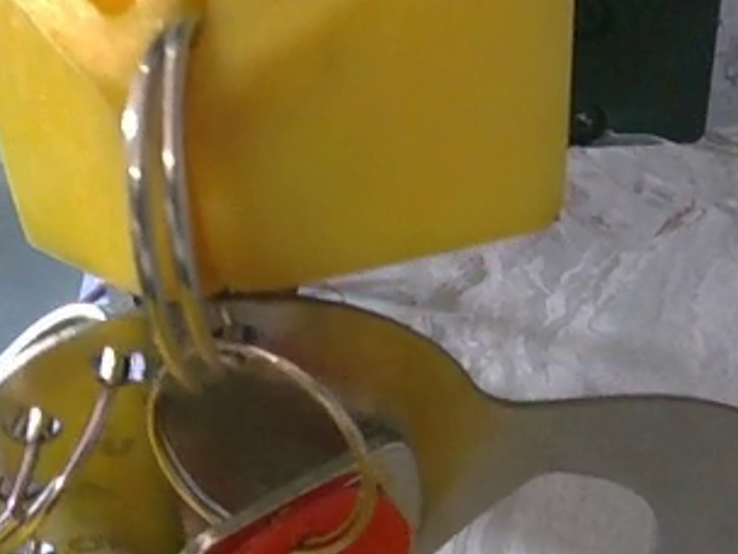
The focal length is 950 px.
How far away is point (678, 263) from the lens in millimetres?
614

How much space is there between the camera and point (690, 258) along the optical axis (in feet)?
2.030

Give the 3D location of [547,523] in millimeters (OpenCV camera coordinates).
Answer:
(84, 117, 461)

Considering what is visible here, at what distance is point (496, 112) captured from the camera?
2.79 inches

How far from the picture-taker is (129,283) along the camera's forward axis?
66 millimetres

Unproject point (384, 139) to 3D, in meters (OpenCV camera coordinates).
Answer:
(0.001, -0.009, 0.064)

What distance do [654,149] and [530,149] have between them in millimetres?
680

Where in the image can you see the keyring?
(151, 166)

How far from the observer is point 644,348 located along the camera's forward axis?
0.554m

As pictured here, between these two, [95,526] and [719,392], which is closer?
[95,526]

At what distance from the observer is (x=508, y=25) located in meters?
0.068

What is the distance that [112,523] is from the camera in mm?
90

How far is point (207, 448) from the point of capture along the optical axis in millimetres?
80

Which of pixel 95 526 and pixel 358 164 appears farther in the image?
pixel 95 526

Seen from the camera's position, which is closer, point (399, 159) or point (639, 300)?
point (399, 159)

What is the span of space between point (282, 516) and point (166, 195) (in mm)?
32

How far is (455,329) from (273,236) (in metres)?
0.507

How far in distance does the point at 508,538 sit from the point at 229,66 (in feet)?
1.399
